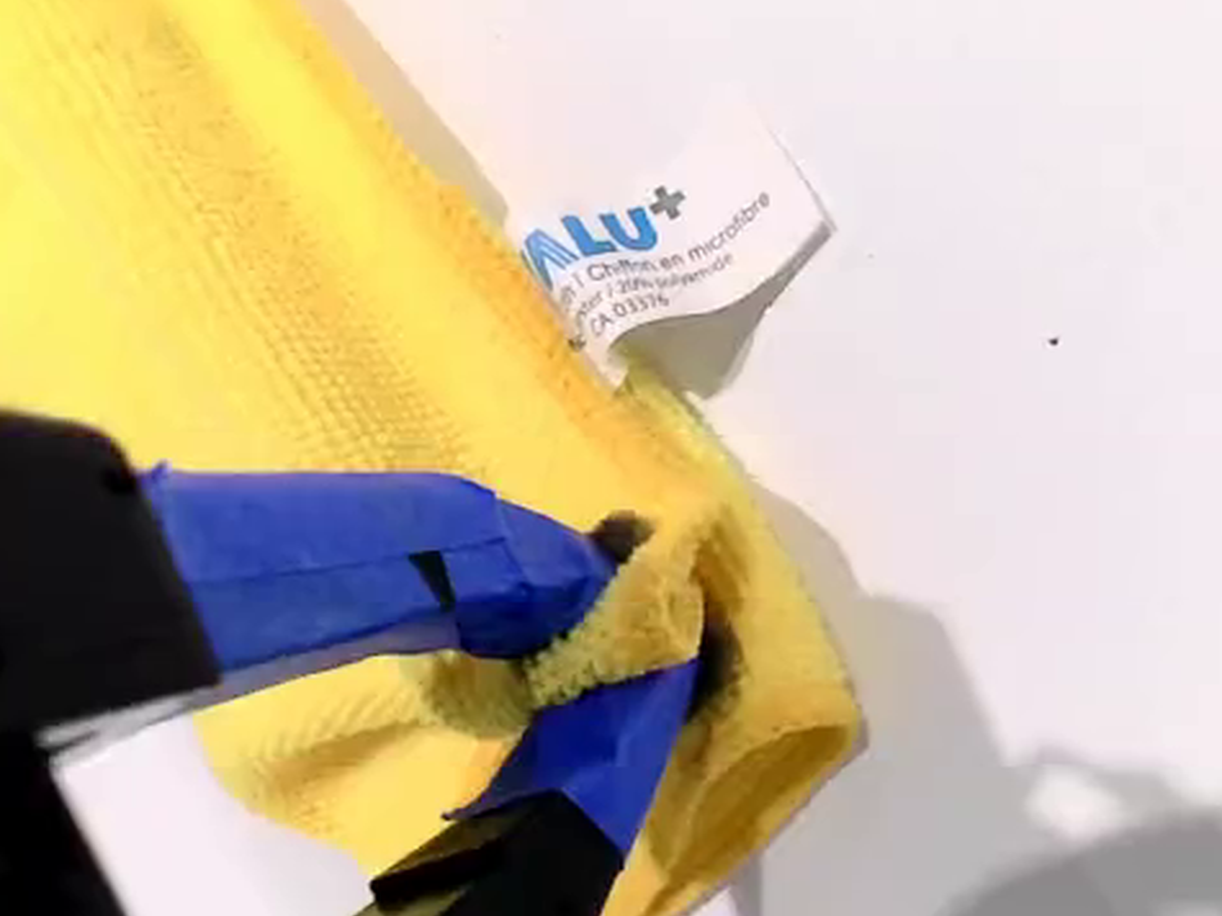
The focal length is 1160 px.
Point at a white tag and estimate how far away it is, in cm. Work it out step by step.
Location: (713, 225)
Edge pixels: (555, 303), (785, 156)
Span in pixels = √((785 - 555)² + (303 - 156)²) = 273 px
Actual span ≈ 3.6 cm
Distance from the camera = focal length × actual span / span in pixels = 1160 × 3.6 / 273 = 15.3 cm
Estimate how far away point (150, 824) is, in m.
0.257
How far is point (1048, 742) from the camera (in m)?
0.146
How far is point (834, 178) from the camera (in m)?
0.145
